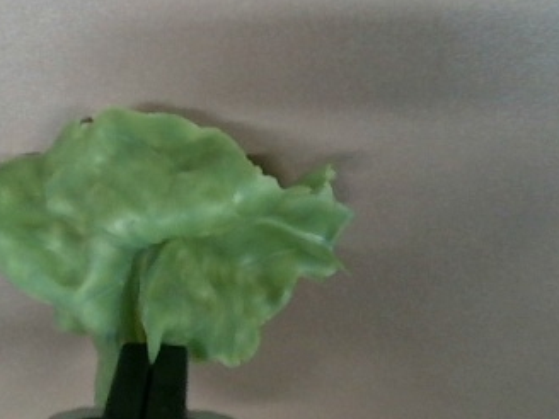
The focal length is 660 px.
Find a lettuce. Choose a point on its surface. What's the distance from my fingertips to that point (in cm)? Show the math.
Where the fingertips would meet: pixel (153, 403), depth ~ 16.4 cm
Lettuce: pixel (152, 235), depth ~ 16.4 cm
Ahead = object depth - fingertip depth = 16.4 - 16.4 = 0.0 cm
Right of the fingertips ~ 0.0 cm
Down from the fingertips ~ -4.2 cm
Distance = sqrt(ahead**2 + right**2 + down**2) = sqrt(0.0**2 + 0.0**2 + (-4.2)**2) = 4.2 cm
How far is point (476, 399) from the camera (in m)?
0.226
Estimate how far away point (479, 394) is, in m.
0.226
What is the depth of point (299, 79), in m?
0.203
